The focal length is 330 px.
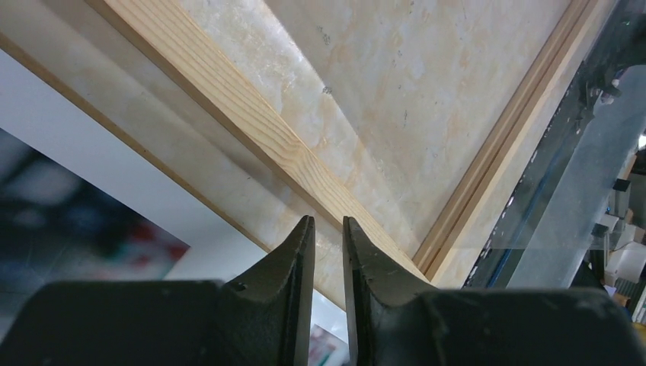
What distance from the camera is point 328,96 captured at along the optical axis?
17.1cm

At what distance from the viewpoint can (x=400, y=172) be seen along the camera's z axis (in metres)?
0.229

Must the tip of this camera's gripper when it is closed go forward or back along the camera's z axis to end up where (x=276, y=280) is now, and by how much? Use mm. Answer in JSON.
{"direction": "back", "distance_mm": 70}

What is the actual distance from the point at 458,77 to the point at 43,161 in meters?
0.244

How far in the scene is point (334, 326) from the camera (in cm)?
22.1

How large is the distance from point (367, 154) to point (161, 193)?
118 mm

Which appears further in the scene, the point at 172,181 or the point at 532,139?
the point at 532,139

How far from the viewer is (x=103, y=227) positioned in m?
0.116

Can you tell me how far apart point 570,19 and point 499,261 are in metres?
0.280

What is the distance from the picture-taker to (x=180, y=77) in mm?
112

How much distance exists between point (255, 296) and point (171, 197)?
0.266 feet

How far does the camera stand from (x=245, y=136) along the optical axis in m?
0.128

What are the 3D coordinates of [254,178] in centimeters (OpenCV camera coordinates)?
(-3.5, -0.2, 15.6)

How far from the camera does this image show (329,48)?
0.163 m

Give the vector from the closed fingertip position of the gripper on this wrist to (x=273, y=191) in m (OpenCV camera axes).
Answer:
(-0.027, -0.015, 0.016)

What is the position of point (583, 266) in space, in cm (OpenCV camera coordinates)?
(67.8, 22.2, 86.3)

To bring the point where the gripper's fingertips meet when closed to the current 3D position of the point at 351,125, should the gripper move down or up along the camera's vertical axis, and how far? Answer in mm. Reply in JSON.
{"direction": "up", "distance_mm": 52}

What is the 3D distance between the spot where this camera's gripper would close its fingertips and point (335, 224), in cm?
3.6

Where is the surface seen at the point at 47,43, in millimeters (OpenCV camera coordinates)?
(-84, -42, 97)

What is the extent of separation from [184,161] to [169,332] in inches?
4.45

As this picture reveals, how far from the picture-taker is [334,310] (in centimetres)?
21.6

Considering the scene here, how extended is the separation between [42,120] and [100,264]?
0.053 meters

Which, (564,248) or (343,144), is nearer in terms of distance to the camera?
(343,144)

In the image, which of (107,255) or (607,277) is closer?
(107,255)

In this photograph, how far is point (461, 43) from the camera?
23.3 centimetres

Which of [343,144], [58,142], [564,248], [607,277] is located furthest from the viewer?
[607,277]

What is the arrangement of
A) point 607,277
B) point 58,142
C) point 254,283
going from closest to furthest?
point 254,283, point 58,142, point 607,277
